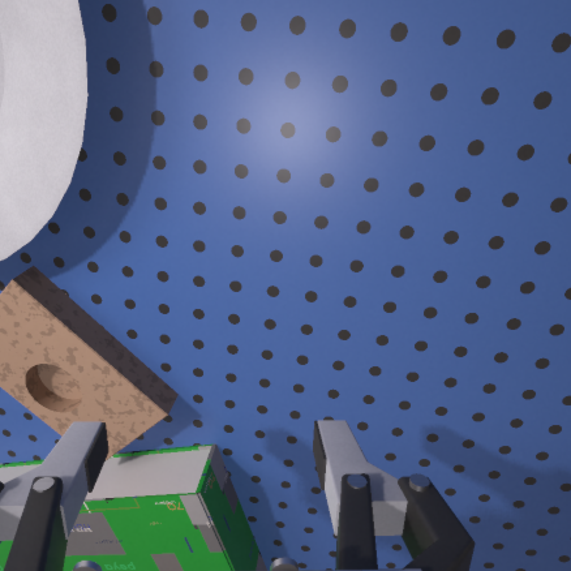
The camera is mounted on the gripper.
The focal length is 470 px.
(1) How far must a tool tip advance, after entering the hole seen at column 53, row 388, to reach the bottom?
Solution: 9mm
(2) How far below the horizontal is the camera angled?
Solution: 64 degrees
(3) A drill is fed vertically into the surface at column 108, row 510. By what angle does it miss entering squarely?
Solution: 0 degrees
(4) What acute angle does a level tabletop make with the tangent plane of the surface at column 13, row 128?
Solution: 27 degrees
